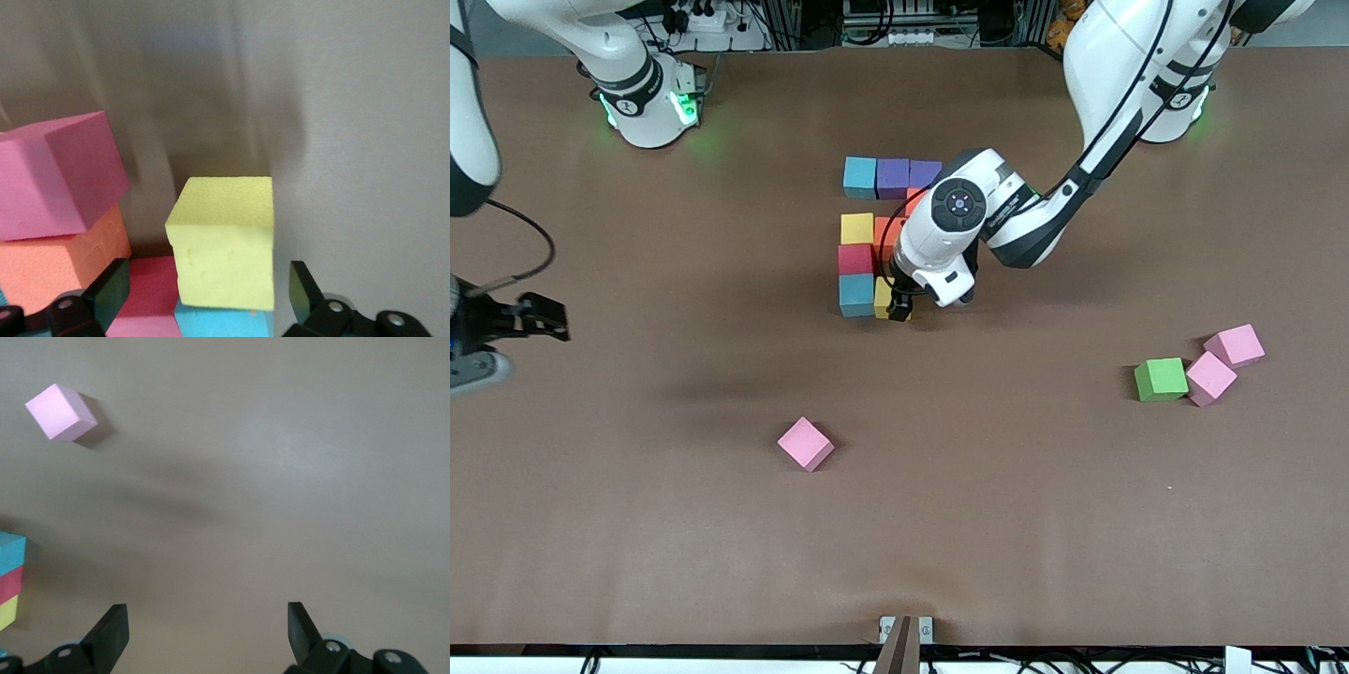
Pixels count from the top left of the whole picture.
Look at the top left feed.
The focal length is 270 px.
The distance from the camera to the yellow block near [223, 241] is 14.5 centimeters.
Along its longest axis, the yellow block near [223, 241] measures 8.3 centimeters.
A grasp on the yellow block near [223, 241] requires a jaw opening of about 5.6 centimeters.
